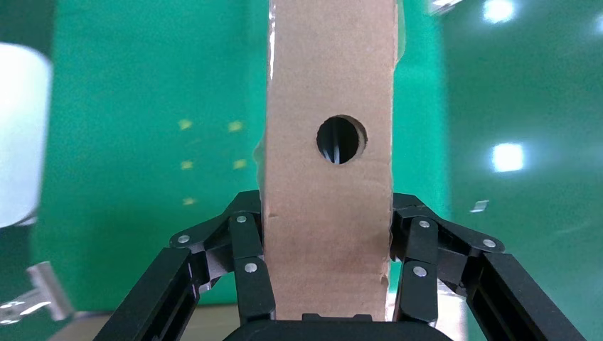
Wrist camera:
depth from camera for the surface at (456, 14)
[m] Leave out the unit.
0.551

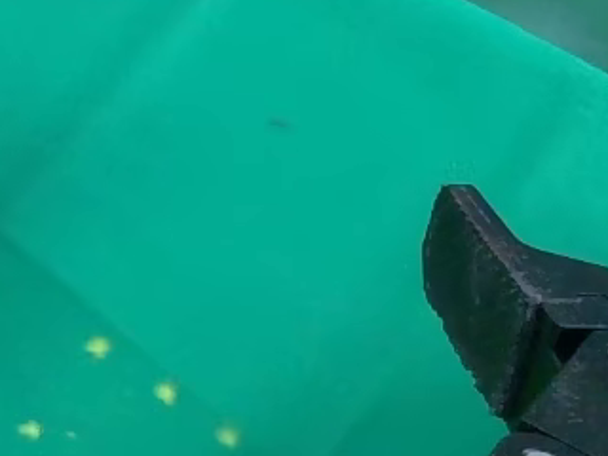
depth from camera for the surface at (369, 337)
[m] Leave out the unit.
0.542

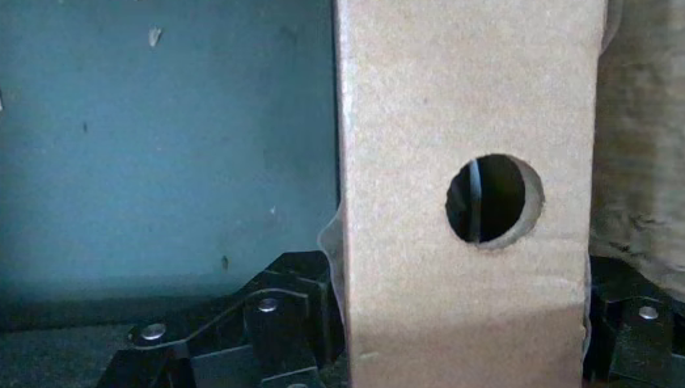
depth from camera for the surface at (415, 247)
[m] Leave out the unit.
0.115

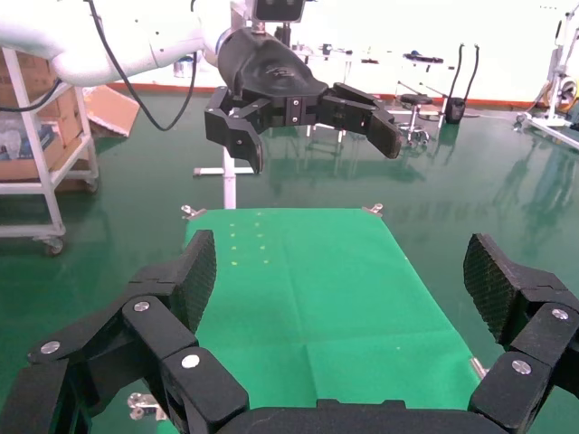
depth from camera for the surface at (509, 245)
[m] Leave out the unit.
2.339

